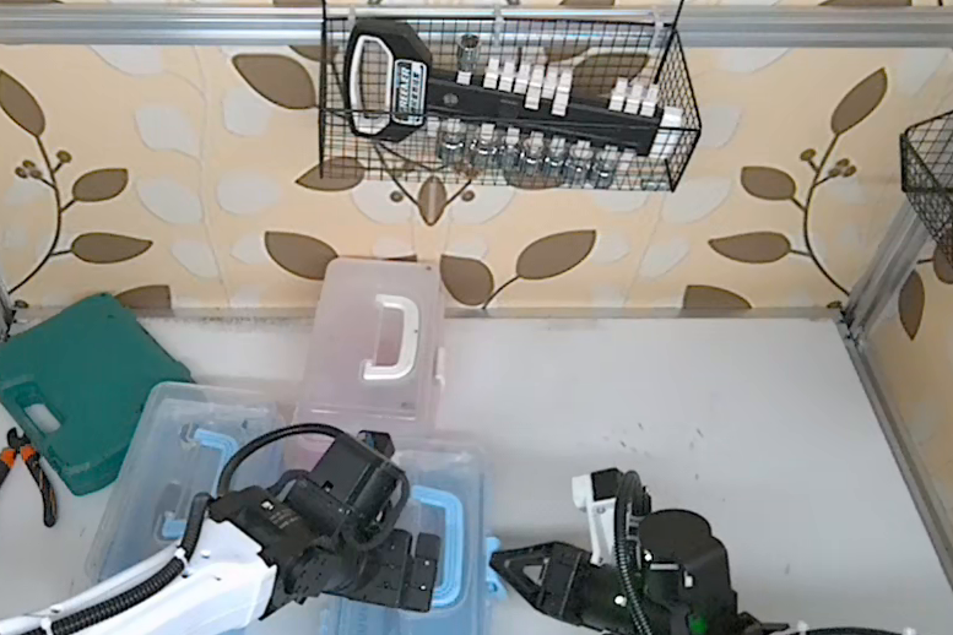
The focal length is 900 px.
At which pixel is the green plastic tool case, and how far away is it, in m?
(81, 374), 1.092 m
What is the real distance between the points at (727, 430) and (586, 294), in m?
0.27
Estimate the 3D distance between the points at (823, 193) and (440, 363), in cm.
51.9
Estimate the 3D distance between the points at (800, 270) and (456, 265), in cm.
45.5
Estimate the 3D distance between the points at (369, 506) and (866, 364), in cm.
87.4
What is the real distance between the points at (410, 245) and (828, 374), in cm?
56.4
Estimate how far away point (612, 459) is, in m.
1.10
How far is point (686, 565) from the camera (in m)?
0.69
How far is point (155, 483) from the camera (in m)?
0.98
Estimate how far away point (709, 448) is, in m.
1.10
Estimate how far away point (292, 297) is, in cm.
121.9
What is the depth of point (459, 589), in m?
0.84
